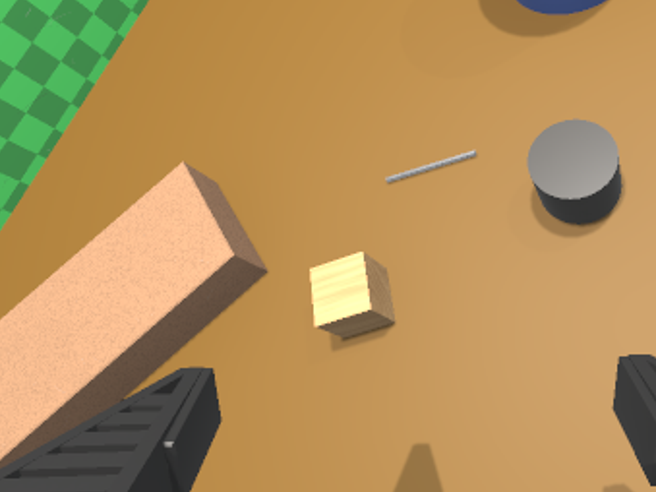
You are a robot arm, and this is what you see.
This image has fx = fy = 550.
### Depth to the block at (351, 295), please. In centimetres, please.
Around 23.4 centimetres.

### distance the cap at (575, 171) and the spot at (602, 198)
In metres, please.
About 0.015 metres, straight-line.

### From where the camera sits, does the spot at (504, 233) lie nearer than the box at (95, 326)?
yes

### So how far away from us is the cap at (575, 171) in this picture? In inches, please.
Somewhere near 7.8 inches.

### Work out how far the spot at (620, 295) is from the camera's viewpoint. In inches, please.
It's roughly 8.0 inches from the lens.

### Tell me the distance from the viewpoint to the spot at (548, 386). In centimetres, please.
It's 20.7 centimetres away.

